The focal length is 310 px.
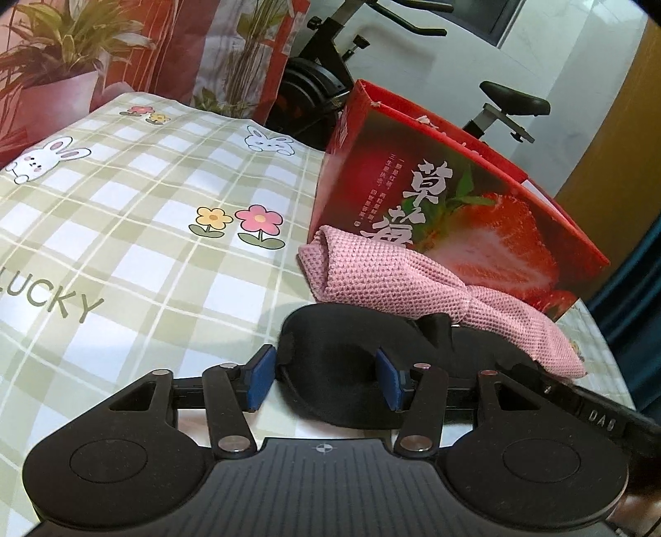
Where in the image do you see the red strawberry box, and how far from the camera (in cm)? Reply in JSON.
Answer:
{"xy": [446, 207], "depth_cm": 21.7}

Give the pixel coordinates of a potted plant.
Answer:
[62, 54]

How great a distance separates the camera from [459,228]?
0.748 feet

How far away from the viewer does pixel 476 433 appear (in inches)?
2.35

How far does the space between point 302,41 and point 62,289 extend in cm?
110.5

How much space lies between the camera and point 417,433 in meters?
0.06

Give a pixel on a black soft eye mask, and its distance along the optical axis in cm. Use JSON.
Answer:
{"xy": [331, 362], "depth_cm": 15.0}

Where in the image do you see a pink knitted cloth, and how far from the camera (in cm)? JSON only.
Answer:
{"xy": [417, 289], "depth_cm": 22.2}

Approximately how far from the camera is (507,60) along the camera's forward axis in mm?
854

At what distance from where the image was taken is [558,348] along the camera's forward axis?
0.865 ft

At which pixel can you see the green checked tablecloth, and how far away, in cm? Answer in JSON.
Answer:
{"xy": [144, 231], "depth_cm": 19.8}

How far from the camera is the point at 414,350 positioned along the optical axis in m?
0.17

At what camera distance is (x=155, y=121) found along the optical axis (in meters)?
0.33

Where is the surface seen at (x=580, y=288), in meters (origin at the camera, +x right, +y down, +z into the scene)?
(0.282, 0.010, 0.259)

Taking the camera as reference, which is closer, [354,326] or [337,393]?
[337,393]

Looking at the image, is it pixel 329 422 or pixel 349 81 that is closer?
pixel 329 422

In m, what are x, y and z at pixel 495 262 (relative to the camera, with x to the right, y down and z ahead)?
(0.149, -0.016, 0.245)

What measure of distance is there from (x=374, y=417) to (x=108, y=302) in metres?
0.16

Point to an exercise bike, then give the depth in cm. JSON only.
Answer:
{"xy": [331, 70], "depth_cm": 86.9}

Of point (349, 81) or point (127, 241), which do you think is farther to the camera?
point (349, 81)

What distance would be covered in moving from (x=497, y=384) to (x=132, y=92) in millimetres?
599

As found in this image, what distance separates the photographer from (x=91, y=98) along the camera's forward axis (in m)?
0.31

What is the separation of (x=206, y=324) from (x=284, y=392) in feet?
0.20
